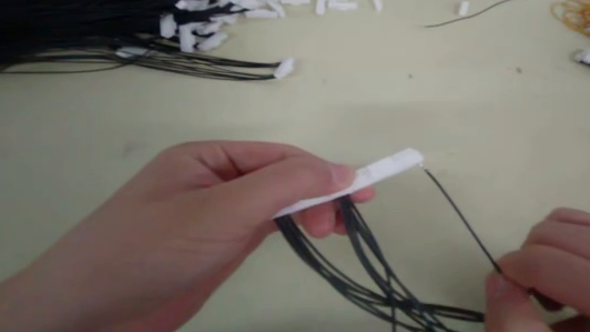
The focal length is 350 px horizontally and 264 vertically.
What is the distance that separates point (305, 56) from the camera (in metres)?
0.334

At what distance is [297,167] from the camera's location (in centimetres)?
12.5

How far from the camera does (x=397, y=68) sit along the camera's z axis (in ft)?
1.042

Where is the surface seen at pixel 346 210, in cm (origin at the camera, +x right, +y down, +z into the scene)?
(2.0, 2.2, 13.9)

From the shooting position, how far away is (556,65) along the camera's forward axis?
30.4 cm

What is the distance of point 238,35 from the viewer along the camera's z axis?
1.144 ft

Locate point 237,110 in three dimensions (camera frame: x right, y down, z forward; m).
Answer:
(-0.046, -0.062, 0.306)

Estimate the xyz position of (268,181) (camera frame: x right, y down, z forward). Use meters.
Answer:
(-0.007, 0.006, 0.122)

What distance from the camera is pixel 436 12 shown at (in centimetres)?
35.1

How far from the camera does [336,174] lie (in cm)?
13.0

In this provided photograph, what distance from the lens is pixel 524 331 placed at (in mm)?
113

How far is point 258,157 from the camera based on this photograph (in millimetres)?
151
